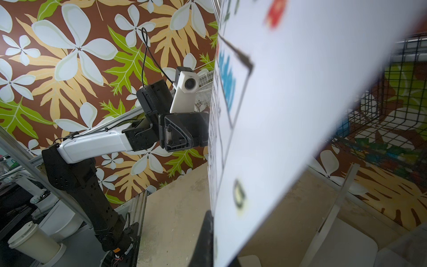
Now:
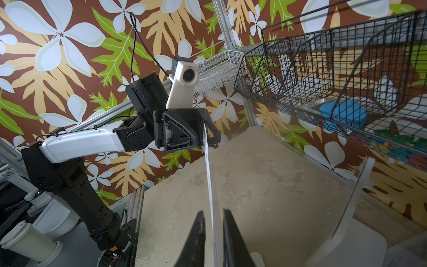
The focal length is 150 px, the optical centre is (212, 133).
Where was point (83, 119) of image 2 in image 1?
[93, 125]
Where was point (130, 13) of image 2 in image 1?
[141, 30]
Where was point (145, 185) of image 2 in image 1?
[148, 190]
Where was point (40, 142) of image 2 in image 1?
[58, 144]
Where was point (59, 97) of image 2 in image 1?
[73, 104]
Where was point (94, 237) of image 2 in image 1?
[99, 238]
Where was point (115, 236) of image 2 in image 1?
[119, 238]
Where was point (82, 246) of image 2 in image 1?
[85, 249]
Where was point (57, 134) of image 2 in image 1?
[72, 137]
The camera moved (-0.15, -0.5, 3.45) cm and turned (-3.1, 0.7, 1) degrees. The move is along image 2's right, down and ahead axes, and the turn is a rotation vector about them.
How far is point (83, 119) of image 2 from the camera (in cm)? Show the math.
In image 1: (93, 125)
Lens distortion: small
With the camera's turn undone = (93, 125) rotated by (3.1, -0.7, -1) degrees = (89, 119)
Disparity in x = 89 − 83 = 6 px, too small to triangulate
Depth by eye ≈ 64.8 cm
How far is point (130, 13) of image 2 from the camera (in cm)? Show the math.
In image 1: (141, 30)
Lens distortion: small, but non-square pixels can throw off triangulation
Depth by eye ≈ 56.4 cm
